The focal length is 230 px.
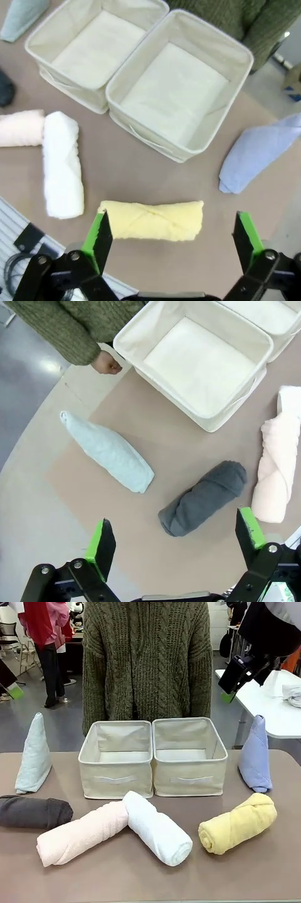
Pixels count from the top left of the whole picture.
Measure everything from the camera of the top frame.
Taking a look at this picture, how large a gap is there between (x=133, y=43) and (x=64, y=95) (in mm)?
226

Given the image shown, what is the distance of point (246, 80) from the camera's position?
1640 mm

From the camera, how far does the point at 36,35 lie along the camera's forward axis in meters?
0.413

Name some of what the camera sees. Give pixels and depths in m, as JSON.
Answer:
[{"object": "blue triangle", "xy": [258, 151], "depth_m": 0.463}, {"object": "white roll", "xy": [63, 164], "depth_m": 0.434}, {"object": "yellow roll", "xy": [152, 221], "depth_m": 0.441}]

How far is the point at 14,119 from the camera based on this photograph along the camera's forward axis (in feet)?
1.438

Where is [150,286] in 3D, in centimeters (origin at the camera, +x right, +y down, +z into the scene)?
(-0.6, 33.5, 49.2)

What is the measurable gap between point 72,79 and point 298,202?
1.847 meters

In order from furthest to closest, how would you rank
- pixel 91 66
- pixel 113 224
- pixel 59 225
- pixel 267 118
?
pixel 267 118, pixel 91 66, pixel 59 225, pixel 113 224

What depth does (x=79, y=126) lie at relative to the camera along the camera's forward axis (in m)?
0.527

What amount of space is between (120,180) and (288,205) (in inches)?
61.96

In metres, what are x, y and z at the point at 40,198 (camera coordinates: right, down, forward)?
(-0.264, 0.112, 0.493)

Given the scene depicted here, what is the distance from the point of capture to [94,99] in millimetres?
480

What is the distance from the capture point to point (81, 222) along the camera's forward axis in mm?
498

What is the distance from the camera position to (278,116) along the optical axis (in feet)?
5.360

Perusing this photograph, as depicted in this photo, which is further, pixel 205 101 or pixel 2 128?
pixel 205 101

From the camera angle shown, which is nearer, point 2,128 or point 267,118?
point 2,128

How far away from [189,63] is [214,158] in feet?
0.867

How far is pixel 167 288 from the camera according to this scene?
496 mm
